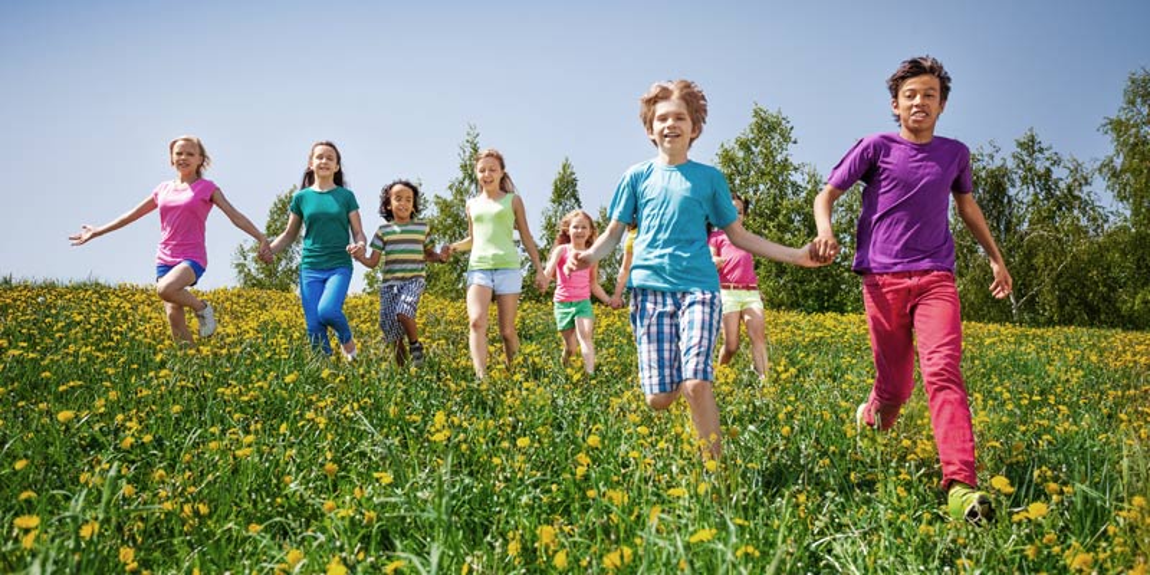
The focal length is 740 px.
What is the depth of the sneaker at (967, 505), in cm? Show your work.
Opposite edges: (947, 503), (993, 503)
Physical size across the line of sight ≈ 19.7 cm
Size in pixels = 993 − 947 = 46 px
Depth = focal length × physical size ÷ size in pixels = 740 × 19.7 ÷ 46 = 316.9 cm
